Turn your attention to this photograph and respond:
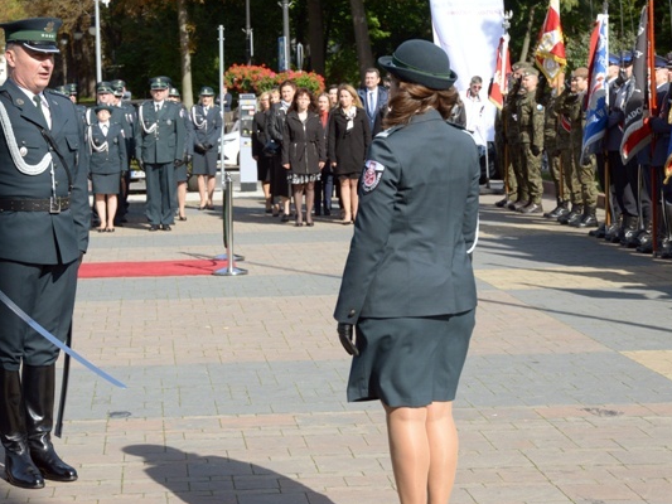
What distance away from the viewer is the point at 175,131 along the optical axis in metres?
20.2

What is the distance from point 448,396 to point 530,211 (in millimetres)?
16007

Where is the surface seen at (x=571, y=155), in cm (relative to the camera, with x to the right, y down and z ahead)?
(303, -124, 1864)

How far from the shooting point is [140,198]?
26509mm

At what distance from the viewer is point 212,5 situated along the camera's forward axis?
56.9m

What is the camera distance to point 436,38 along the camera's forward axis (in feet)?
79.7

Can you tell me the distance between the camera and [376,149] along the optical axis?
16.7ft

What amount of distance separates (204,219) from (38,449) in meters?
14.9

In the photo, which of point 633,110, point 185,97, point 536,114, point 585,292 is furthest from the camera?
point 185,97

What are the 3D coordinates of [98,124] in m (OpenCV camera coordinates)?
(-3.18, -1.71, 19.39)

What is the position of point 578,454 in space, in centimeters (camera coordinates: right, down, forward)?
(115, 96, 688)

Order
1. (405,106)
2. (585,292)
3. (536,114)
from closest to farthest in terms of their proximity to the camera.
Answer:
(405,106), (585,292), (536,114)

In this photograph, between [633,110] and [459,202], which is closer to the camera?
[459,202]

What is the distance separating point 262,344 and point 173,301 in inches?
101

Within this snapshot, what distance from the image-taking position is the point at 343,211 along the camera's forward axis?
68.5 feet

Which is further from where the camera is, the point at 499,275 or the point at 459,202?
the point at 499,275

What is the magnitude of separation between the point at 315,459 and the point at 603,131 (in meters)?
10.7

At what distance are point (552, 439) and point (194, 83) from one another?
178 feet

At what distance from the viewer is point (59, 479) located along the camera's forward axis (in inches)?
257

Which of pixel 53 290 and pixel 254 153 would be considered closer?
pixel 53 290

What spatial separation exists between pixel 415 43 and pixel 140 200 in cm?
2110

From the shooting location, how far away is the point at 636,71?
1547 cm

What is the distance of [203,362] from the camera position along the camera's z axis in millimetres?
9607
